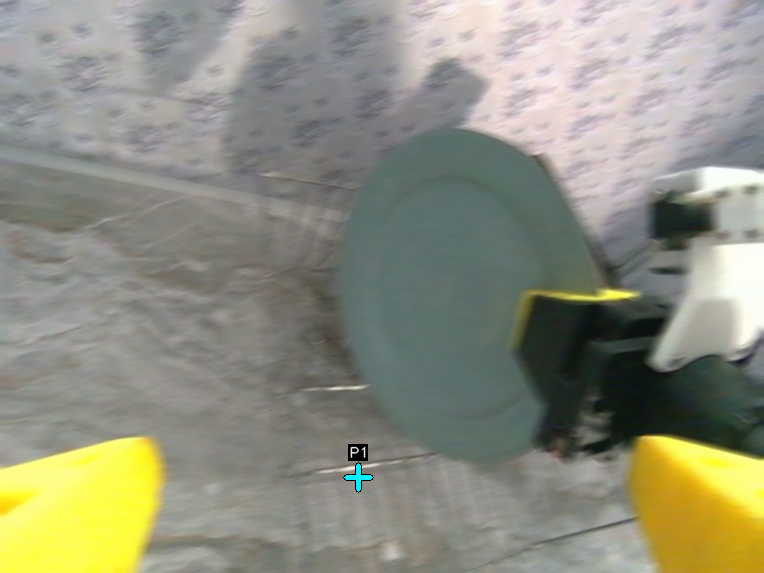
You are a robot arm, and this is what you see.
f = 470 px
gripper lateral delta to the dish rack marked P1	left 34 millimetres
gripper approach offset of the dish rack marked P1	272 millimetres
